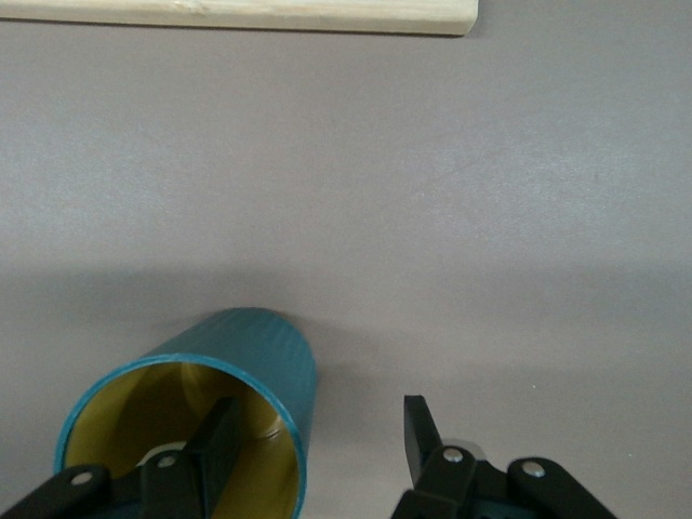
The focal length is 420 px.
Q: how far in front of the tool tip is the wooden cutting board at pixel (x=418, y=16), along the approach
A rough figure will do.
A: Roughly 6 cm
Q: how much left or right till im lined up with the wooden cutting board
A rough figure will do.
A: Right 5 cm
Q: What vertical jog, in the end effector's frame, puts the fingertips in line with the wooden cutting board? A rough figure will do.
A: Up 17 cm
